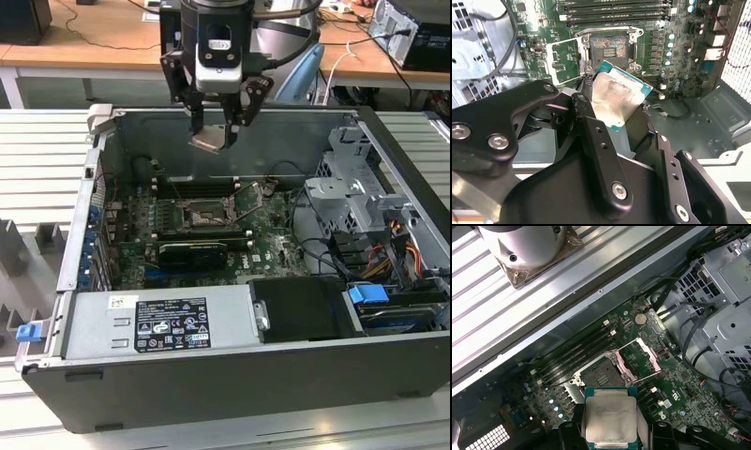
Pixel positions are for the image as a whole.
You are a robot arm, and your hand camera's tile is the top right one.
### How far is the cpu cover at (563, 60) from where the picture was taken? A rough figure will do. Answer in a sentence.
The cpu cover at (563, 60) sits about 303 mm away.

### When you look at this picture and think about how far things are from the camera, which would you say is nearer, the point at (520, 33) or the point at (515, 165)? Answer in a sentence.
That would be the point at (515, 165).

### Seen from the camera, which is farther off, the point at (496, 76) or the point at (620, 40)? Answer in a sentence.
It's the point at (496, 76).

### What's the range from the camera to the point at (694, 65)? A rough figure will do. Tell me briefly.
Estimated at 302 mm.

